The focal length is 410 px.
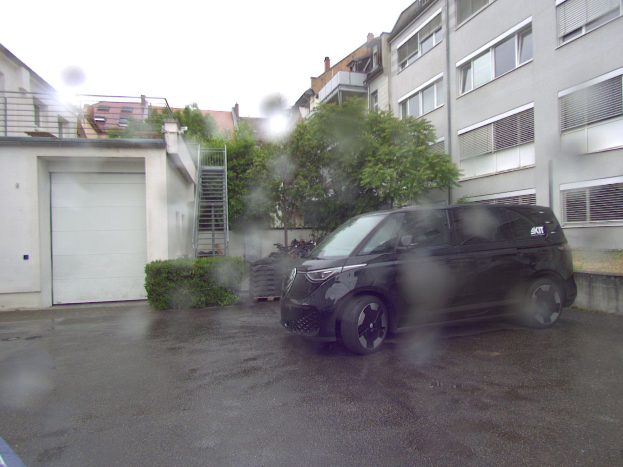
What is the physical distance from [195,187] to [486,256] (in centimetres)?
1397

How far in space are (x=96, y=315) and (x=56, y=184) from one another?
3.44m

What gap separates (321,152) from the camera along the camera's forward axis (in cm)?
1819

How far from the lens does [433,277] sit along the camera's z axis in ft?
17.9

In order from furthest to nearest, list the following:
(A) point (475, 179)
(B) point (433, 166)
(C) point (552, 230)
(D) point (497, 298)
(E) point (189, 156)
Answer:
1. (A) point (475, 179)
2. (B) point (433, 166)
3. (E) point (189, 156)
4. (C) point (552, 230)
5. (D) point (497, 298)

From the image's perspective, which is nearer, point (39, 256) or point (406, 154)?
point (39, 256)

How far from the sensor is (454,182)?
15.9 meters

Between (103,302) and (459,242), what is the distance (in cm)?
927

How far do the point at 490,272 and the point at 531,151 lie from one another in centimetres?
1152

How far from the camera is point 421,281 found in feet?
17.8

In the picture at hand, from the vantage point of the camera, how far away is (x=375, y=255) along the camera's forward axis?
17.2ft

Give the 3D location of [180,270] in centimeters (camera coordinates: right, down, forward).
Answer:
(-275, 75, 866)

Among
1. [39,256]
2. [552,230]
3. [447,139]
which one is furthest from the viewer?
[447,139]

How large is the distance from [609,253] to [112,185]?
533 inches

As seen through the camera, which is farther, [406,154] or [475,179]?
[475,179]

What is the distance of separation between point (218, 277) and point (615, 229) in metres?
11.5

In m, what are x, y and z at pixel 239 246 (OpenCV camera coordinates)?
(-3.82, 0.69, 22.10)

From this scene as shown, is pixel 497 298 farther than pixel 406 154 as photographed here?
No

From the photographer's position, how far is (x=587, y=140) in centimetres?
1310

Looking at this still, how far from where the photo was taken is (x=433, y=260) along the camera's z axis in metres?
5.56

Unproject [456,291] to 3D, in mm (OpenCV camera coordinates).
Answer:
(1946, 762, 5524)

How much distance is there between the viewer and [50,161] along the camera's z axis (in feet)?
34.4

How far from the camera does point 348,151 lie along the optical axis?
59.0ft
